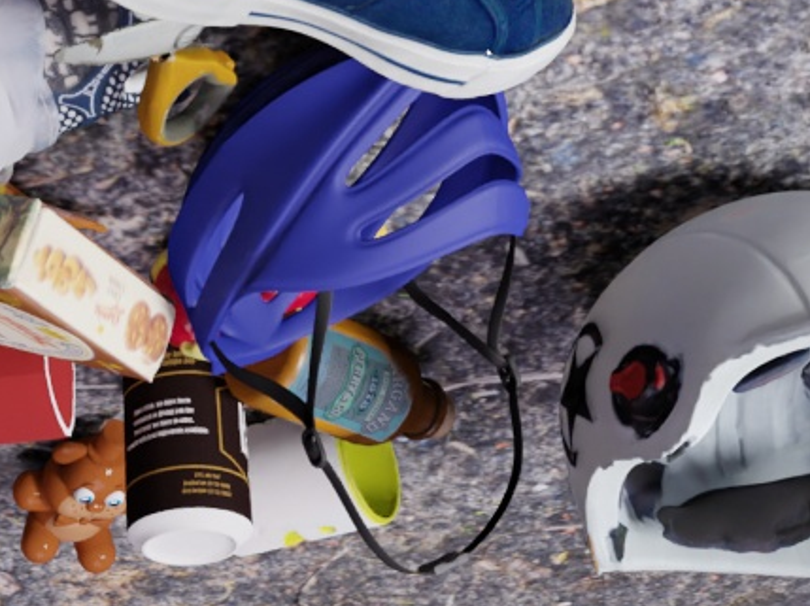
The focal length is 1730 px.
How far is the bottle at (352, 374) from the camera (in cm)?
102.6
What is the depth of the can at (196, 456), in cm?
101.0
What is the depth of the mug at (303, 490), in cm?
111.9
